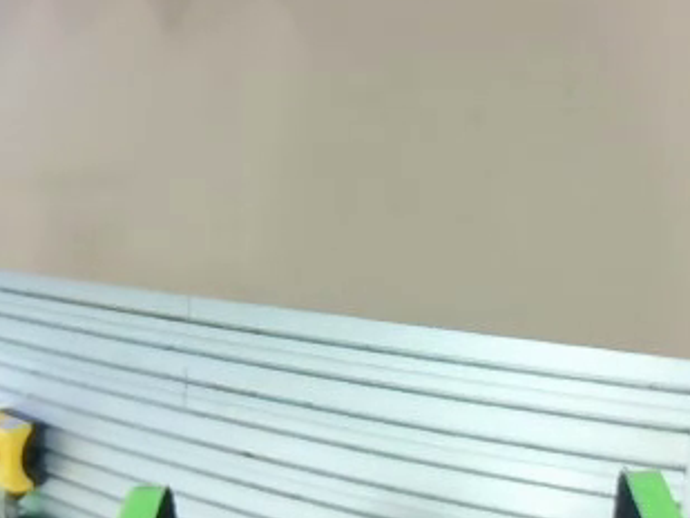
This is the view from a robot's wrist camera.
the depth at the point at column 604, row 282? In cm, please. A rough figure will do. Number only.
46

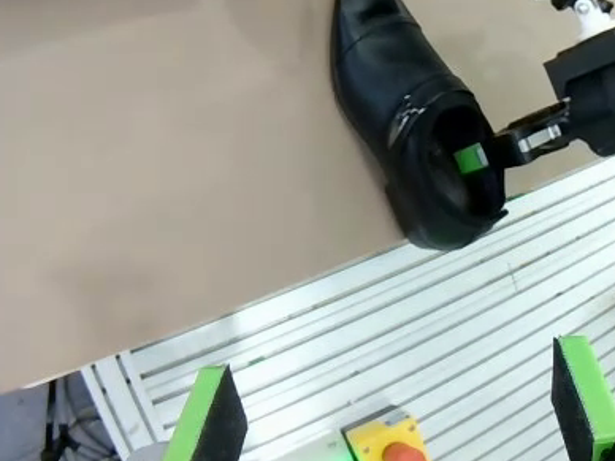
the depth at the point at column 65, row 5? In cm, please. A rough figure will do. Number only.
46

